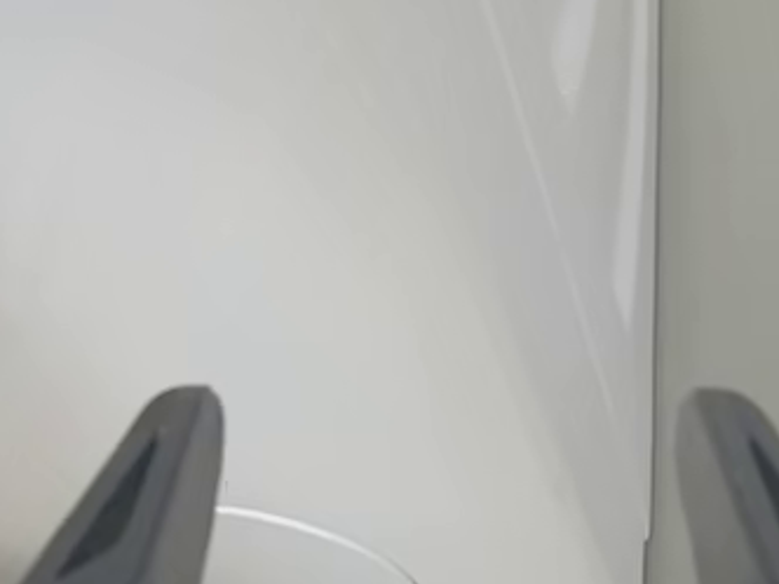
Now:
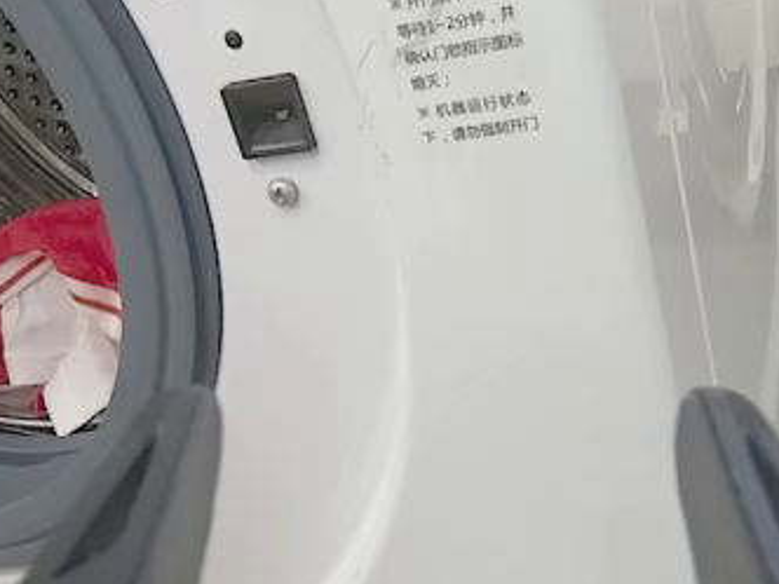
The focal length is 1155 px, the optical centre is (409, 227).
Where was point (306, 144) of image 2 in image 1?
out of view
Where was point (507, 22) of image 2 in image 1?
out of view
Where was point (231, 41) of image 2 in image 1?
out of view
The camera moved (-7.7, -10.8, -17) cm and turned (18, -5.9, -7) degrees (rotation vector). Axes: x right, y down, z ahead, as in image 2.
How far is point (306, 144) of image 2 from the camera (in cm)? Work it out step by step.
Match in image 1: out of view, so can't triangulate
Estimated depth: about 28.8 cm
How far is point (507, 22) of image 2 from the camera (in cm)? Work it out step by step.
Match in image 1: out of view, so can't triangulate
Estimated depth: about 24.0 cm
